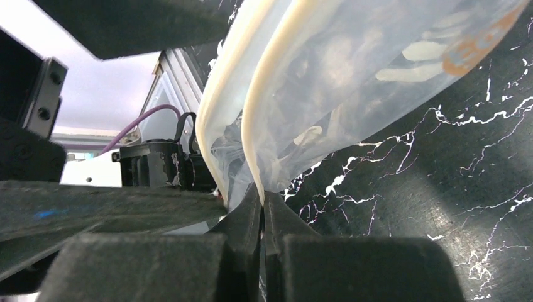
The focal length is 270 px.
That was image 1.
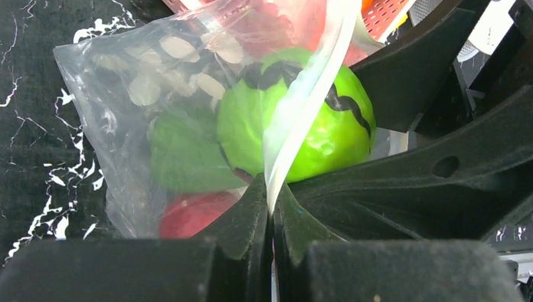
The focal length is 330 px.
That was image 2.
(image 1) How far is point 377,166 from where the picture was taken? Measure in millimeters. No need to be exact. 266 mm
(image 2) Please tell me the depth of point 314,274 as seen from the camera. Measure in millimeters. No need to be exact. 33 mm
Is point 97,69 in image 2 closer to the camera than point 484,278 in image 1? no
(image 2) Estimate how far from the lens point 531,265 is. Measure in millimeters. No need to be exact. 634 mm
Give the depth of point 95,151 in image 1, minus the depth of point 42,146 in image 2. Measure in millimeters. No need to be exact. 352 mm
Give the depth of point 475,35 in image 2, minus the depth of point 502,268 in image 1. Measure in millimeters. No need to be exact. 218 mm
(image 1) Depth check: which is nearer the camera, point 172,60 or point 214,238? point 214,238
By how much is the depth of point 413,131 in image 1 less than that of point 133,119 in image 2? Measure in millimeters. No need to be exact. 55 mm
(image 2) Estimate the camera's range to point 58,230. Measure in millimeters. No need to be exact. 307 mm
